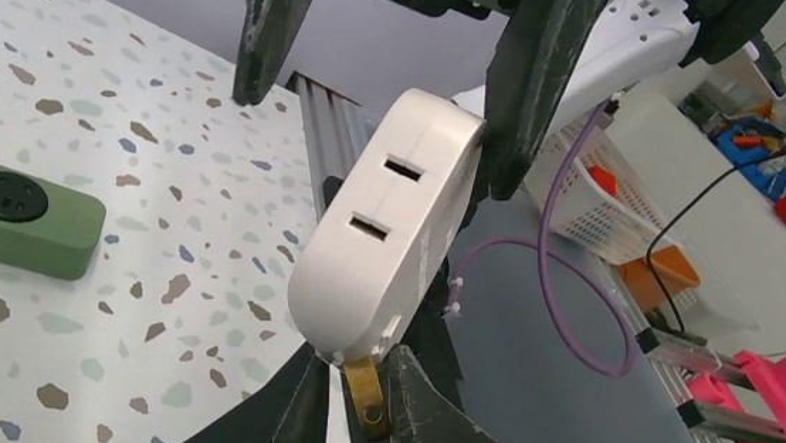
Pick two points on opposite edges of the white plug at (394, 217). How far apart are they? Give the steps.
Actual span ≈ 5.4 cm
Edges: (320, 352), (455, 106)
Apparent span = √((455 - 320)² + (352 - 106)²) = 281 px
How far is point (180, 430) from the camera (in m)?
0.30
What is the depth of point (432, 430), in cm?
8.5
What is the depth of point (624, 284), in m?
0.92
